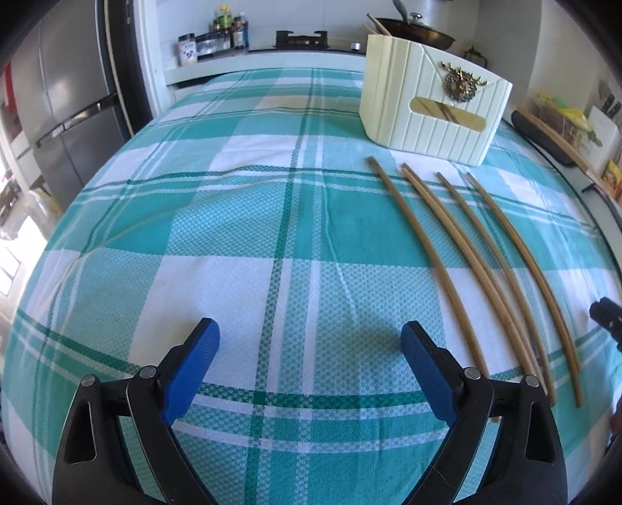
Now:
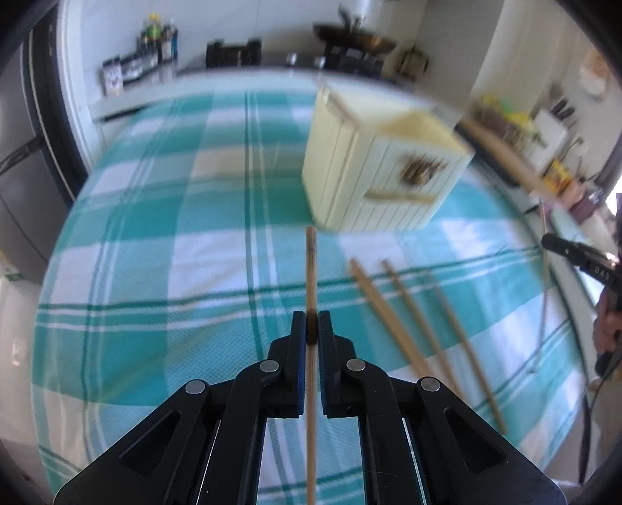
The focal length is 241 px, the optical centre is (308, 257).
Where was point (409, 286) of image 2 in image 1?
[466, 199]
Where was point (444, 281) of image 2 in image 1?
[505, 209]
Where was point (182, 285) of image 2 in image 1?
[225, 162]
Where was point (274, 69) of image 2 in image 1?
[339, 52]
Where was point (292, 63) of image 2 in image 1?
[355, 49]
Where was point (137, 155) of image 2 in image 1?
[207, 100]
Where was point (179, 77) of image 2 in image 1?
[250, 53]
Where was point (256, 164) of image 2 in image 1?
[317, 104]
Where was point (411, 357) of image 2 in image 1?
[470, 258]
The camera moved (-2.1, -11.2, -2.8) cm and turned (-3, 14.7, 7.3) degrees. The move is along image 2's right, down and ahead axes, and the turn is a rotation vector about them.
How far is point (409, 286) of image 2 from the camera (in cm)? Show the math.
Match in image 1: (466, 199)
Lens distortion: too large to triangulate
Depth ≈ 24.2 cm
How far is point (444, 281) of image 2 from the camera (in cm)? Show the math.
Match in image 1: (505, 209)
Lens distortion: too large to triangulate
Depth ≈ 25.6 cm
